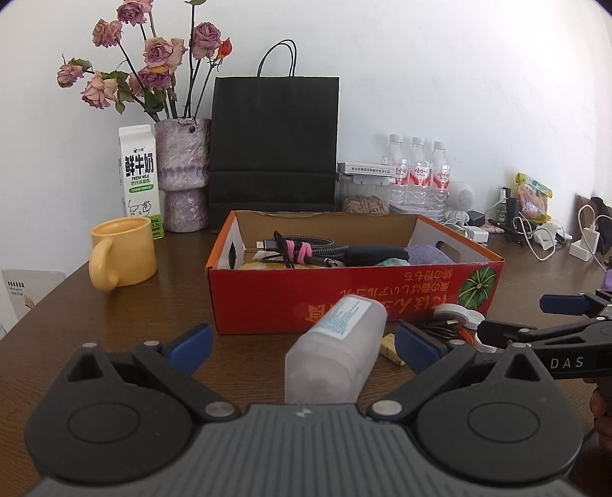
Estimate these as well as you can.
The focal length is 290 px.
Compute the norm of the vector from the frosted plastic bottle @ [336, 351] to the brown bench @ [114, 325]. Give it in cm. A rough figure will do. around 25cm
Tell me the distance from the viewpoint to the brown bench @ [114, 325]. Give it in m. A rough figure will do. around 0.26m
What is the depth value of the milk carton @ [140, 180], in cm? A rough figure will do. around 47cm
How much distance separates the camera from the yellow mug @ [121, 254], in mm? around 321mm
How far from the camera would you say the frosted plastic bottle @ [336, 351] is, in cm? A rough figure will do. around 15cm
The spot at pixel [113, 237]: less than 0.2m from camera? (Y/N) N
